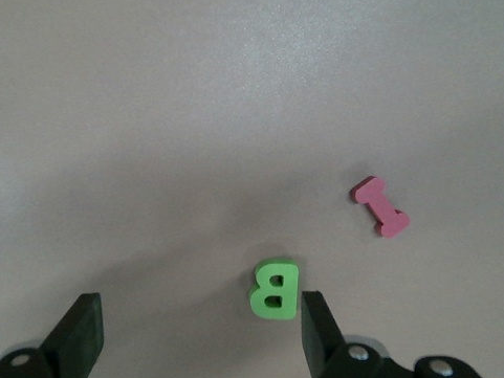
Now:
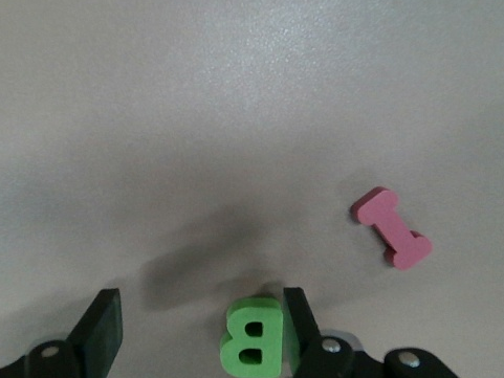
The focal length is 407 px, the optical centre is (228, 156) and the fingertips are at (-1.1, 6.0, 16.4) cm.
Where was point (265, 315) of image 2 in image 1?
[285, 270]
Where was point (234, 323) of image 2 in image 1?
[262, 275]
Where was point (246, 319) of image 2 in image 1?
[271, 273]
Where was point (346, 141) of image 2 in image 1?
[347, 142]
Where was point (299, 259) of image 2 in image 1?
[309, 229]
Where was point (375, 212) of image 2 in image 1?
[368, 194]
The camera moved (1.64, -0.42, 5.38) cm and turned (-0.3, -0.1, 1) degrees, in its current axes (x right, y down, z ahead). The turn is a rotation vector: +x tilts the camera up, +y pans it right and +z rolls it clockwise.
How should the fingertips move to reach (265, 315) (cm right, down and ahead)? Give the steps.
Match in image 1: (285, 270)
Lens distortion: small
Corrected for the turn = (285, 270) rotated by (0.3, 0.1, -1) degrees = (288, 267)
Parallax in y = 267 - 315 = -48 px
Pixels from centre = 267 - 156 = 111 px
Depth = (focal length * move down - pixels from centre * move ahead) / parallax = (407 * (-0.42) - 111 * 5.38) / (-48) = (-170.94 - 597.18) / (-48) = -768.12 / (-48) = 16.0 cm
Right of the camera = (x - centre x) * depth / focal length = (265 - 228) * 16.0 / 407 = 1.5 cm
Down from the camera = (y - centre y) * depth / focal length = (315 - 156) * 16.0 / 407 = 6.3 cm
From the fingertips = (right, down, depth) - fingertips = (1.5, 6.3, 16.0) - (-1.1, 6.0, 16.4) = (2.6, 0.3, -0.4) cm
Is that point where the fingertips would close? maybe
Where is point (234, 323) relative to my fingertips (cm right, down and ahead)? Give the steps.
Match in image 1: (262, 275)
Lens distortion: small
Corrected for the turn = (262, 275) rotated by (0.3, 0.1, -1) degrees = (265, 272)
Parallax in y = 272 - 323 = -51 px
Pixels from centre = 272 - 156 = 116 px
Depth = (focal length * move down - pixels from centre * move ahead) / parallax = (407 * (-0.42) - 116 * 5.38) / (-51) = (-170.94 - 624.08) / (-51) = -795.02 / (-51) = 15.6 cm
Right of the camera = (x - centre x) * depth / focal length = (234 - 228) * 15.6 / 407 = 0.2 cm
Down from the camera = (y - centre y) * depth / focal length = (323 - 156) * 15.6 / 407 = 6.4 cm
From the fingertips = (right, down, depth) - fingertips = (0.2, 6.4, 15.6) - (-1.1, 6.0, 16.4) = (1.3, 0.4, -0.8) cm
Is that point where the fingertips would close? yes
